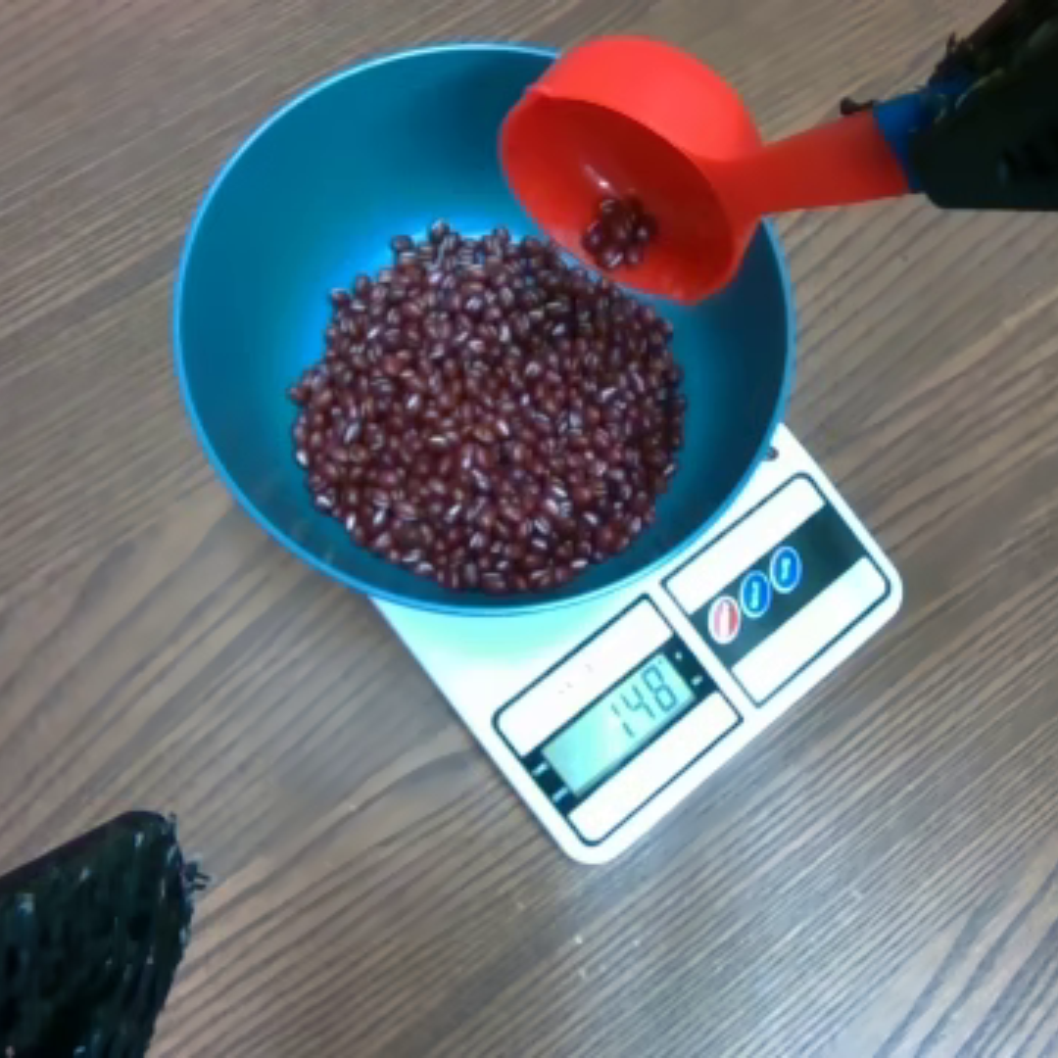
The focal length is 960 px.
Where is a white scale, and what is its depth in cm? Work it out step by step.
Pixel: (621, 689)
Edges: (479, 743), (827, 482)
Span in pixels = sqrt((827 - 479)^2 + (743 - 482)^2) = 435 px
True span: about 15.1 cm
Distance from the camera = focal length * true span / span in pixels = 960 * 15.1 / 435 = 33.3 cm
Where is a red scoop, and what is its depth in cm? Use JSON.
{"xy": [633, 121], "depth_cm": 20.3}
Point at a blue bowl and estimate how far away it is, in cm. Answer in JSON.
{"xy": [371, 160], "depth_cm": 29.6}
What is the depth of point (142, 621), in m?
0.327
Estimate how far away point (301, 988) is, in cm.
30.7
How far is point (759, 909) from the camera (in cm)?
32.9
